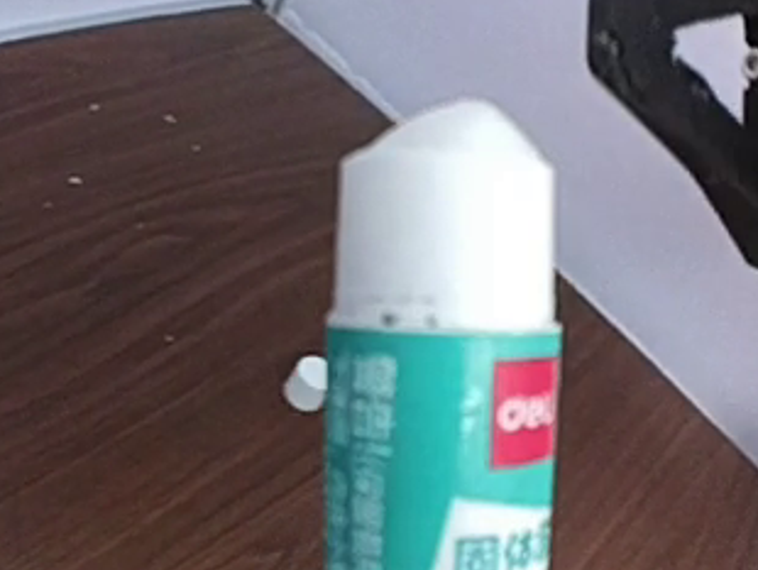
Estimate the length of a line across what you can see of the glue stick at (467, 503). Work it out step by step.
Real size ≈ 2.1 cm
Opposite edges: (326, 500), (548, 506)
Size in pixels = √((548 - 326)² + (506 - 500)²) = 222 px
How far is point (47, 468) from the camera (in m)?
0.367
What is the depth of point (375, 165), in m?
0.073
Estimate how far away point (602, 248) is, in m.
0.730
